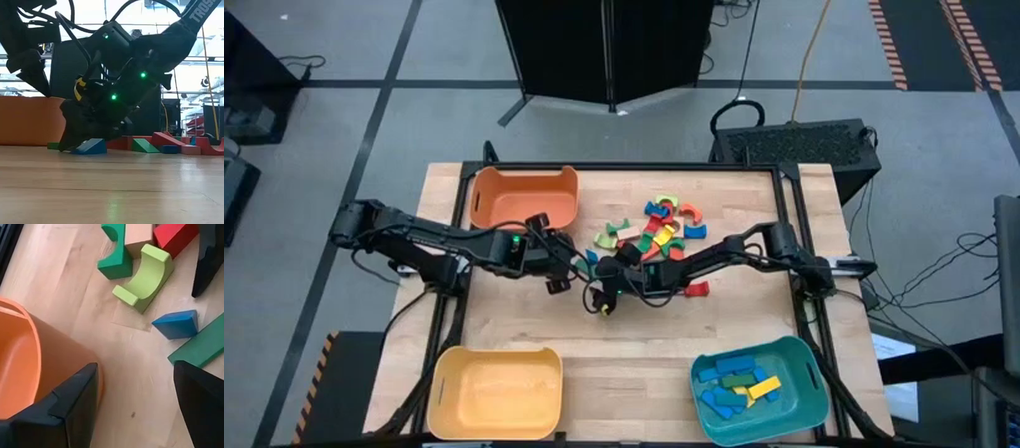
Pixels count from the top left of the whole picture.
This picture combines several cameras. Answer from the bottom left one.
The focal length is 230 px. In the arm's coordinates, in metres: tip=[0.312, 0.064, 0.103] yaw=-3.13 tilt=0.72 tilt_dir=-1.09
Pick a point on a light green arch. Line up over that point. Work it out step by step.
Light green arch: pixel (146, 277)
Going straight down, the gripper lands at: (169, 387)
Offset right in the picture: about -0.014 m
Offset up in the picture: about 0.112 m
Picture right, in the arm's axes = (cos(yaw), sin(yaw)) = (cos(-3.13), sin(-3.13)) = (-1.000, -0.012)
Picture up, in the arm's axes = (-sin(yaw), cos(yaw)) = (0.012, -1.000)
Move = offset right * picture right + offset up * picture up = -0.014 * (-1.000, -0.012) + 0.112 * (0.012, -1.000) = (0.015, -0.112) m
Target = tip + move = (0.312, 0.064) + (0.015, -0.112) = (0.327, -0.048) m
Distance to move = sqrt(0.015^2 + (-0.112)^2) = 0.113 m
Lined up before moving (within 0.02 m)? 0.113 >= 0.02, so no
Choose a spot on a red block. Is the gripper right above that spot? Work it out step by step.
Red block: pixel (174, 232)
Going straight down, the gripper lands at: (169, 387)
Offset right in the picture: about 0.020 m
Offset up in the picture: about 0.141 m
Picture right, in the arm's axes = (cos(yaw), sin(yaw)) = (cos(-3.13), sin(-3.13)) = (-1.000, -0.012)
Picture up, in the arm's axes = (-sin(yaw), cos(yaw)) = (0.012, -1.000)
Move = offset right * picture right + offset up * picture up = 0.020 * (-1.000, -0.012) + 0.141 * (0.012, -1.000) = (-0.018, -0.141) m
Target = tip + move = (0.312, 0.064) + (-0.018, -0.141) = (0.294, -0.077) m
Distance to move = sqrt((-0.018)^2 + (-0.141)^2) = 0.142 m
Lined up (within 0.02 m)? 0.142 >= 0.02, so no
